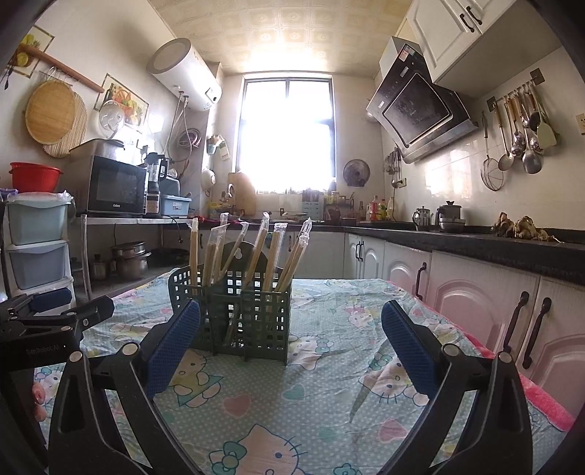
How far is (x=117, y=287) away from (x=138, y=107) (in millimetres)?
1374

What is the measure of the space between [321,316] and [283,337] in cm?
17.2

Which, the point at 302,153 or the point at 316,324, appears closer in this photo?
the point at 316,324

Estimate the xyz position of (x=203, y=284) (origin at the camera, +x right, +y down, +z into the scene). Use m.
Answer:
(-0.116, 0.059, 0.281)

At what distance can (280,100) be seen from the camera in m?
2.381

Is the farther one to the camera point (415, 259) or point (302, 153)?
point (302, 153)

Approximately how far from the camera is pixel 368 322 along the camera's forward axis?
402 millimetres

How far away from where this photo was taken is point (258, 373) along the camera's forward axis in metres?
0.250

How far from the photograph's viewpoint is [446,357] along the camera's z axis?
56 millimetres

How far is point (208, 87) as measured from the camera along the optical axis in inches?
66.12

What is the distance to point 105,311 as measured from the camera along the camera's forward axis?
0.124 metres

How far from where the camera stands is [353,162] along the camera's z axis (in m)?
2.243

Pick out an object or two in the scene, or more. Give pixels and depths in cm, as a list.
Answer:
- green slotted plastic holder [249,314]: 28.1 cm

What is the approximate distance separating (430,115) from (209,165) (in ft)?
6.850

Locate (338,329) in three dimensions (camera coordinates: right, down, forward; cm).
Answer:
(8.8, 16.3, 38.4)

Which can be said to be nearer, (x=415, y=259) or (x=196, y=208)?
(x=415, y=259)

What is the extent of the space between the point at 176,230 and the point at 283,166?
4.292 feet

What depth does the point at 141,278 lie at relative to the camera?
109.0 centimetres
